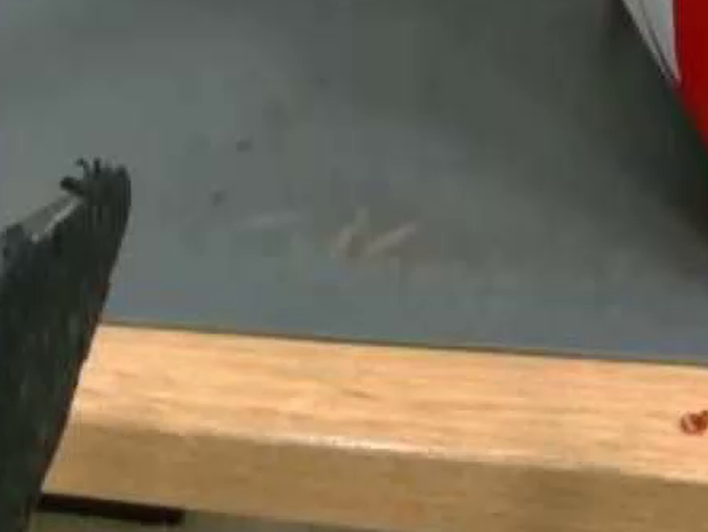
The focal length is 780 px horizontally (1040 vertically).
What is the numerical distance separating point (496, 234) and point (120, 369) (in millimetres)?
134

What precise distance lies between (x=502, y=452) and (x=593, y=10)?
0.881 ft

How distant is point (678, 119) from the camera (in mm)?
336

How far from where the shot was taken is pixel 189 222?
0.297 metres

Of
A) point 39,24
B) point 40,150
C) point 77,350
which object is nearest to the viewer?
point 77,350

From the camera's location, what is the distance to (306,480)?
0.763 ft

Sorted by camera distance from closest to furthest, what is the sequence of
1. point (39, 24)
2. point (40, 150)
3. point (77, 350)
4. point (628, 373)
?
point (77, 350)
point (628, 373)
point (40, 150)
point (39, 24)

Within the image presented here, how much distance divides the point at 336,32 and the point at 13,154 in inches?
6.56

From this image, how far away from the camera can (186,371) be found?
24.8 cm

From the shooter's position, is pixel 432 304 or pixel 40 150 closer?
pixel 432 304

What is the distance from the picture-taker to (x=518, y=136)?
33.1 cm

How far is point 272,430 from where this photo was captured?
0.232 metres

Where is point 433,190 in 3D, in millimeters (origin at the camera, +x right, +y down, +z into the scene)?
(32, -23, 305)

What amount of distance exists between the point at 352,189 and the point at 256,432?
10.1cm

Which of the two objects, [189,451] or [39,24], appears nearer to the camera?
[189,451]

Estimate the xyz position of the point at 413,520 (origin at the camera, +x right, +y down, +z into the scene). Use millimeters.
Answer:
(18, 55, 229)

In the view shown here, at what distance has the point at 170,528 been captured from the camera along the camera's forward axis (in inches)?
48.69

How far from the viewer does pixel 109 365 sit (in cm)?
25.2

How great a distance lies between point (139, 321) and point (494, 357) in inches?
4.57

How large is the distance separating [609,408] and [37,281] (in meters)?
0.169

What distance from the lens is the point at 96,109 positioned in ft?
1.191

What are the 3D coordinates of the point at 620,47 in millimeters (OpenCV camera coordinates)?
(138, -85, 388)

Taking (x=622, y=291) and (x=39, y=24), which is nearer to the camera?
(x=622, y=291)
